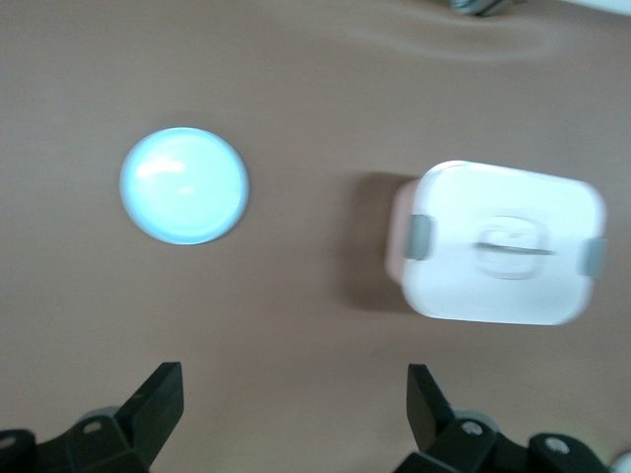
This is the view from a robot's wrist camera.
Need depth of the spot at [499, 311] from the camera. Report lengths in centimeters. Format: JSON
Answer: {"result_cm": 60.0}
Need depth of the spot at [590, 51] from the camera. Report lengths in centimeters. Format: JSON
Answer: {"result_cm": 75.7}
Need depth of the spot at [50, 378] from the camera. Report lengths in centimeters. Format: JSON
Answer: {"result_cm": 61.6}
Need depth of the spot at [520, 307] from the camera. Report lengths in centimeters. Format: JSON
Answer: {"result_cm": 60.8}
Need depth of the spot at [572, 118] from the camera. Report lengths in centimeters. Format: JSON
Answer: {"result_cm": 76.7}
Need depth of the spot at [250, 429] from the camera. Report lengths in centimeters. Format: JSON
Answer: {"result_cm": 69.7}
